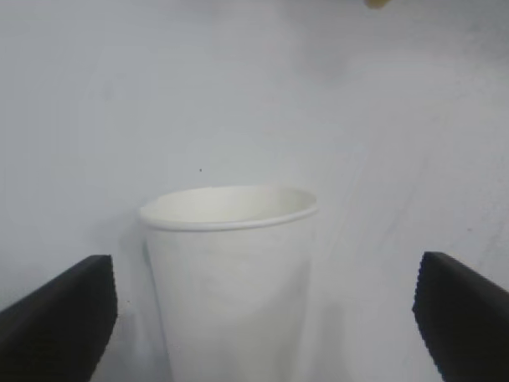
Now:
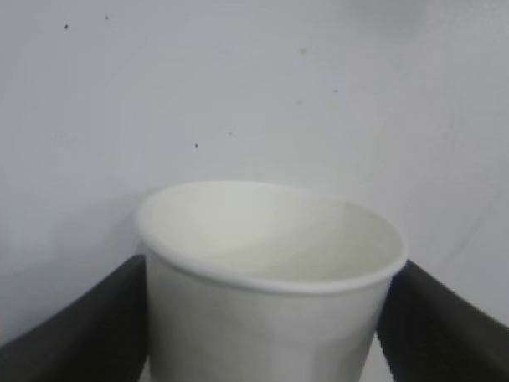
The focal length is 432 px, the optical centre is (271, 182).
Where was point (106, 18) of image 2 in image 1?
[128, 93]
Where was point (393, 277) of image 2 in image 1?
on the gripper
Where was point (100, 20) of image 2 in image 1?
[123, 95]
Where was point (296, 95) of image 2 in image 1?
[259, 134]
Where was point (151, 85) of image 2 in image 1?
[161, 136]
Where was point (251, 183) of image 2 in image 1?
[234, 197]
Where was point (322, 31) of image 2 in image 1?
[273, 89]
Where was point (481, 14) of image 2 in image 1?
[378, 69]
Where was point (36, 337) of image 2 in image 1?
on the gripper
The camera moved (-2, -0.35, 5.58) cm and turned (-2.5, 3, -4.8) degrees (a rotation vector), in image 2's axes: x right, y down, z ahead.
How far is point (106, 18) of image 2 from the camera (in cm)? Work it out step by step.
Match in image 1: (128, 93)
Lens distortion: small
With the camera's turn undone = (128, 93) rotated by (2.5, -3, 4.8) degrees = (110, 58)
Parallax in y = 58 - 18 = 40 px
Pixels from centre = 58 - 182 = -124 px
Depth = (focal length · move down - pixels from centre · move ahead) / parallax = (432 · (-0.35) - (-124) · 5.58) / 40 = (-151.2 - (-691.92)) / 40 = 540.72 / 40 = 13.5 cm
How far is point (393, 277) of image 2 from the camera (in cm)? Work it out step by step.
Match in image 1: it moves with the camera, so can't triangulate
Estimated depth ≈ 10.9 cm
